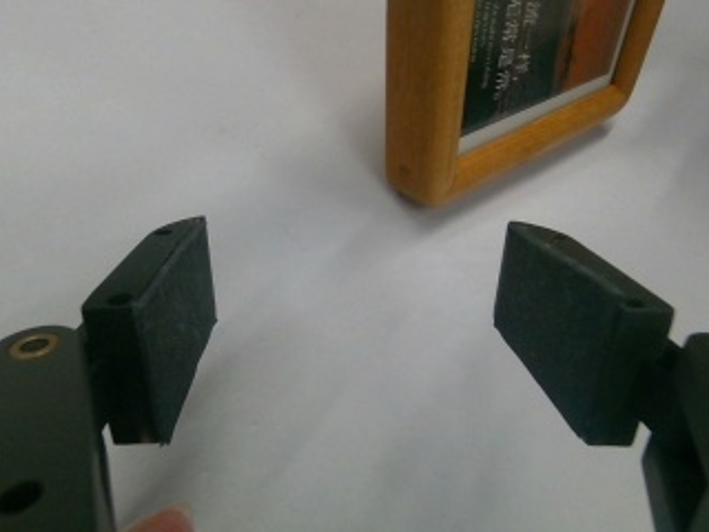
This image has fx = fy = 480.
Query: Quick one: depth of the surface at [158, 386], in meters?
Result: The surface at [158, 386] sits about 0.073 meters away.
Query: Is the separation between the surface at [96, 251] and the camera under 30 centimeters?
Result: Yes
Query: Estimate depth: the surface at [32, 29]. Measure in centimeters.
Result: Maybe 16.1 centimeters.
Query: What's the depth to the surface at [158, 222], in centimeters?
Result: Approximately 13.6 centimeters.
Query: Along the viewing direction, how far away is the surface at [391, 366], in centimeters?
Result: About 13.2 centimeters.
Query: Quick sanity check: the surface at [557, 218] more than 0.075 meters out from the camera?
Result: Yes
